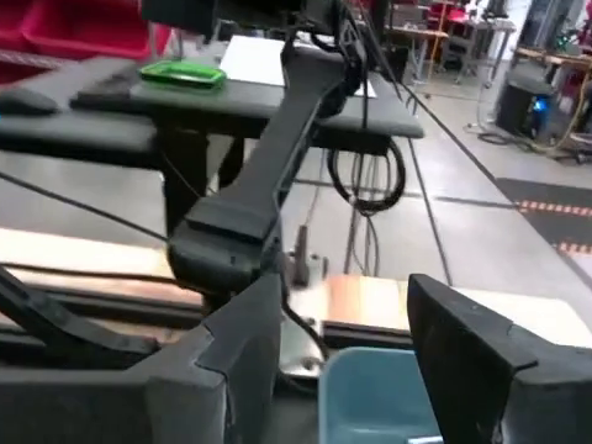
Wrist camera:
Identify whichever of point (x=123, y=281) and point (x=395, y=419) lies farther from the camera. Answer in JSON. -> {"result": "point (x=123, y=281)"}
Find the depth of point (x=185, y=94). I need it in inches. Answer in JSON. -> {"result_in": 25.6}
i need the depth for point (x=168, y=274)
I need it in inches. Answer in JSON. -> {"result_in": 18.2}
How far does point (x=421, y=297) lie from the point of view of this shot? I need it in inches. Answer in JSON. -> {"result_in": 3.7}
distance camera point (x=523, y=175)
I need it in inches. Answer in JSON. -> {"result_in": 143.3}
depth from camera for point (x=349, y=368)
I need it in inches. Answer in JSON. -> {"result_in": 12.4}
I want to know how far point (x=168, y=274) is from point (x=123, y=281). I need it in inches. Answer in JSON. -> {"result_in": 1.9}
